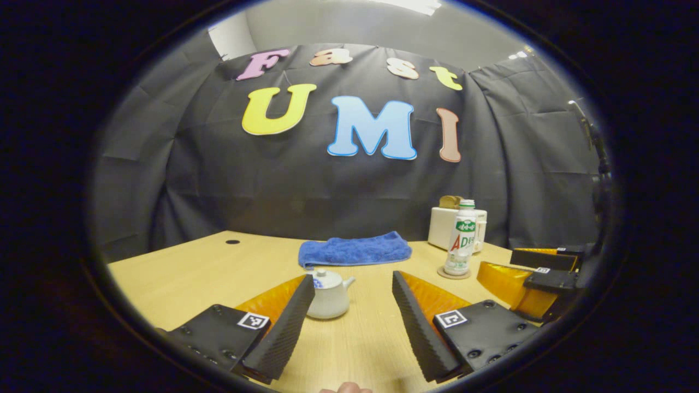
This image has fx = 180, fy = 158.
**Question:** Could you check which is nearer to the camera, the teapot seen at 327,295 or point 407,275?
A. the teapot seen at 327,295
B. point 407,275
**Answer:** B

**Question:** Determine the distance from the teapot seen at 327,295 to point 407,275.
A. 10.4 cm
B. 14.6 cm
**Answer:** B

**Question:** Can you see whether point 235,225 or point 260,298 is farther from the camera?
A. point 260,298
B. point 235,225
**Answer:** B

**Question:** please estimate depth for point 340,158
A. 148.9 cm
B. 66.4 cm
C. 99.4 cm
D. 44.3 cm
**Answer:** B

